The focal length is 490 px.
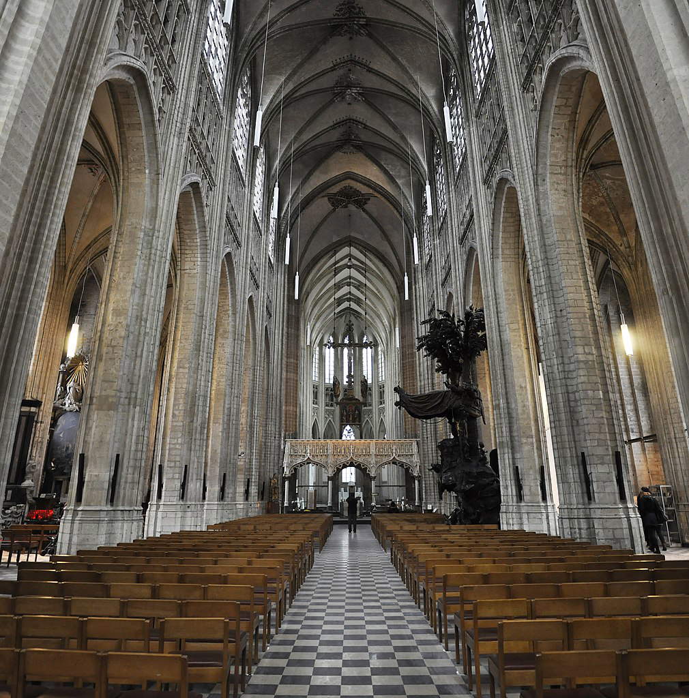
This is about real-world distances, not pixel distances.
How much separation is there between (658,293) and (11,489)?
1817 cm

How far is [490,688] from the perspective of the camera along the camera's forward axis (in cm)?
314

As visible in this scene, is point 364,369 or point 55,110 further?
point 364,369

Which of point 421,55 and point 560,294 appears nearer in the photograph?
point 560,294

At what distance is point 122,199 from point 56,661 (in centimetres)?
962

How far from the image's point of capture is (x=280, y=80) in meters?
20.3

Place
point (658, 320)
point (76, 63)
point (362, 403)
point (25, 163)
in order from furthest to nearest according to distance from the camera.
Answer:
point (362, 403)
point (658, 320)
point (76, 63)
point (25, 163)

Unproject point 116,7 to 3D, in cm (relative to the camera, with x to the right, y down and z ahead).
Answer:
(-336, -505, 720)

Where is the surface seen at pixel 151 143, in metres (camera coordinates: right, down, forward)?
(-4.02, -4.29, 10.17)

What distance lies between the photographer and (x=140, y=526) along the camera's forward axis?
927cm

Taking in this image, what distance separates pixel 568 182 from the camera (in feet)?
32.0

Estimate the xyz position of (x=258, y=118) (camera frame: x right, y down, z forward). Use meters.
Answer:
(-2.05, -5.52, 11.66)

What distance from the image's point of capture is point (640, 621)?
8.48 ft

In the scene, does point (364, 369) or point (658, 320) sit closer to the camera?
point (658, 320)

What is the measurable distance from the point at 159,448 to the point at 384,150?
19717 millimetres

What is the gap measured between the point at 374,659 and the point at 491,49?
1460 cm

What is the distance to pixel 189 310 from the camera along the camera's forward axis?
1333cm

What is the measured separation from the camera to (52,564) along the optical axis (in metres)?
4.81

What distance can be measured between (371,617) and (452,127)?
58.8 ft

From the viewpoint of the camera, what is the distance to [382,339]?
47.0m

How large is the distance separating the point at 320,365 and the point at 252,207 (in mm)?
30085

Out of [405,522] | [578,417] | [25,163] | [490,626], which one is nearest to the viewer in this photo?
[490,626]

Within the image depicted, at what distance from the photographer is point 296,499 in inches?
1172
